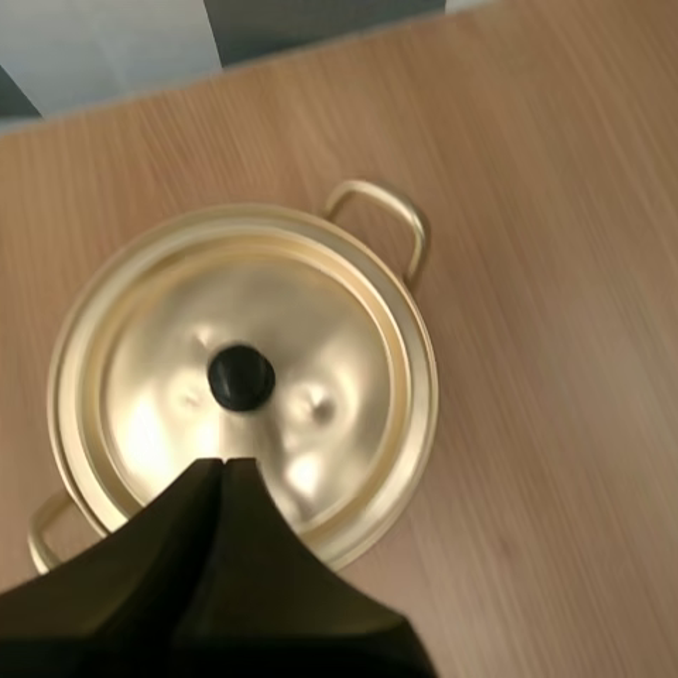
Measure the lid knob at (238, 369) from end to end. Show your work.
Actual span ≈ 2.7 cm
Opposite edges: (231, 347), (252, 410)
Span in pixels = sqrt((252 - 231)^2 + (410 - 347)^2) = 66 px
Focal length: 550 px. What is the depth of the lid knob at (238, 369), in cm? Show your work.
Distance from the camera = focal length * actual span / span in pixels = 550 * 2.7 / 66 = 22.5 cm
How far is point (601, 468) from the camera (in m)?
0.288
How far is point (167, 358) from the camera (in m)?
0.253
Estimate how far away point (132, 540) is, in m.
0.080
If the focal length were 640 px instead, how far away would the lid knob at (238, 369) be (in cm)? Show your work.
Distance from the camera = focal length * actual span / span in pixels = 640 * 2.7 / 66 = 26.2 cm
